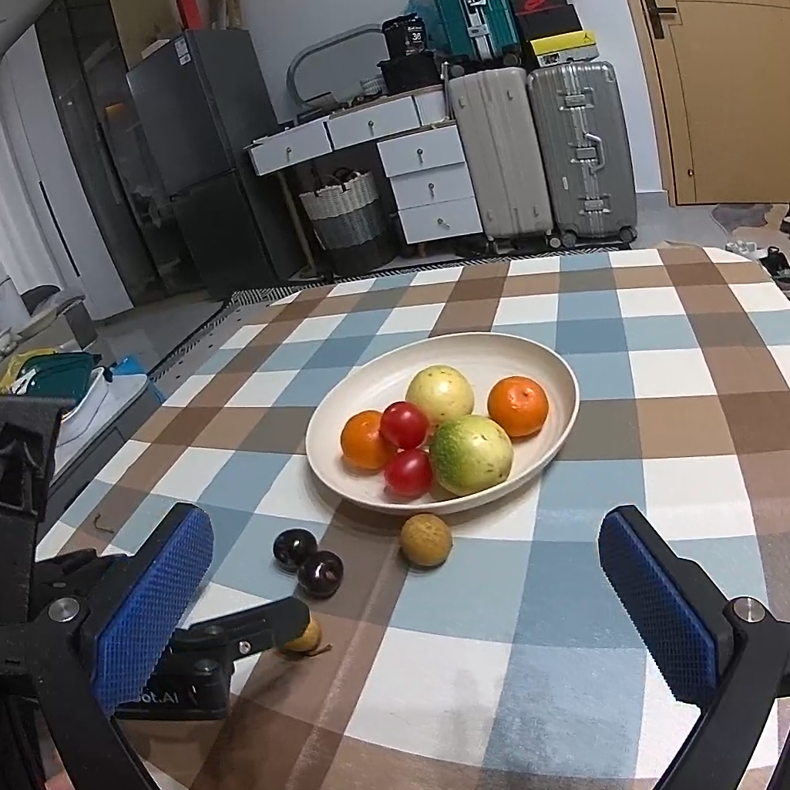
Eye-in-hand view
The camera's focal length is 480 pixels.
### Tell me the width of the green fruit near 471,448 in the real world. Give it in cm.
4.6

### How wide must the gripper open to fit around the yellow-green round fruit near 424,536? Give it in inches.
1.1

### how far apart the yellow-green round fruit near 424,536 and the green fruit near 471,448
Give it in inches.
2.1

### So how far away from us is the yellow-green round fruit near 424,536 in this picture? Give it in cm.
24.0

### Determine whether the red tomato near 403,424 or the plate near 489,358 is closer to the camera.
red tomato

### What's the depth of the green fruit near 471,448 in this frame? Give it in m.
0.256

